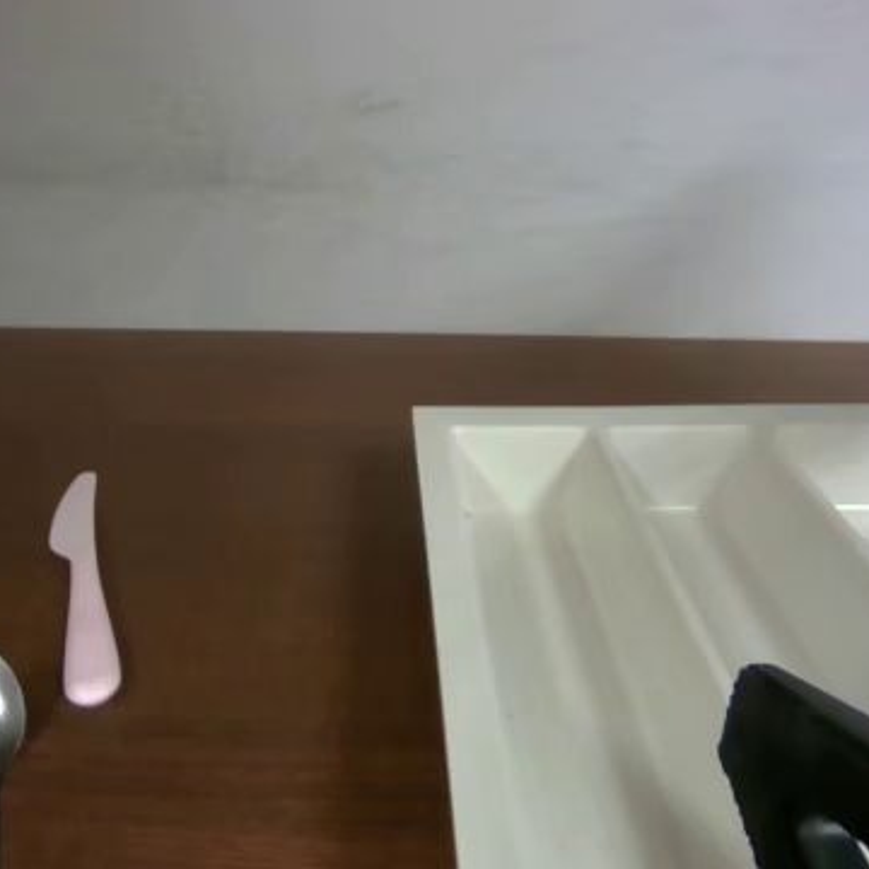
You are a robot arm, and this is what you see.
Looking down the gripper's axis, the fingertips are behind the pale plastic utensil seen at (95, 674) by 164 millimeters.
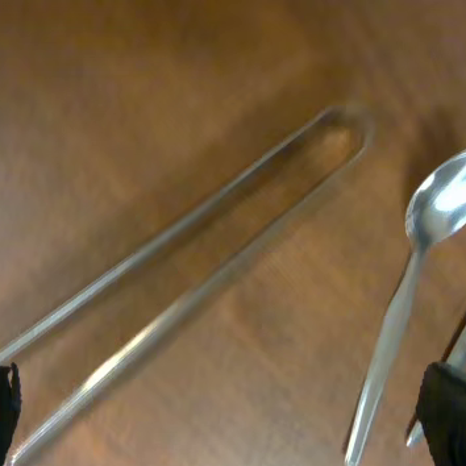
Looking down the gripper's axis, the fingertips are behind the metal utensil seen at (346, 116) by 113 millimeters.
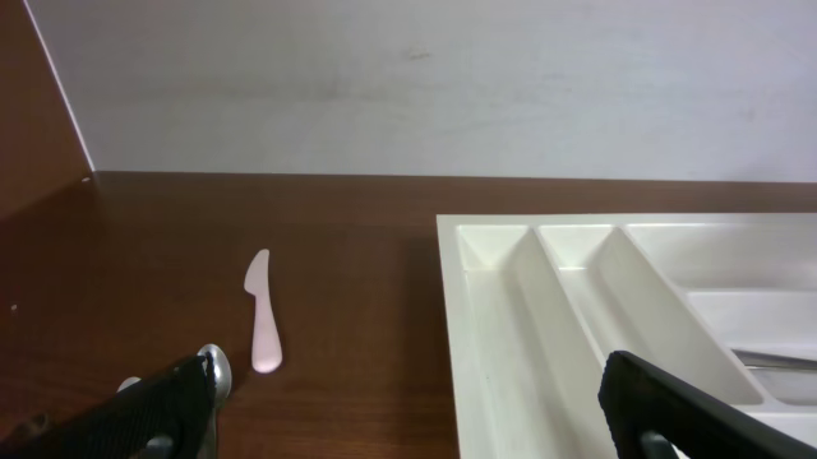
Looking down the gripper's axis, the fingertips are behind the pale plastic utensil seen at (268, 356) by 164 millimeters.
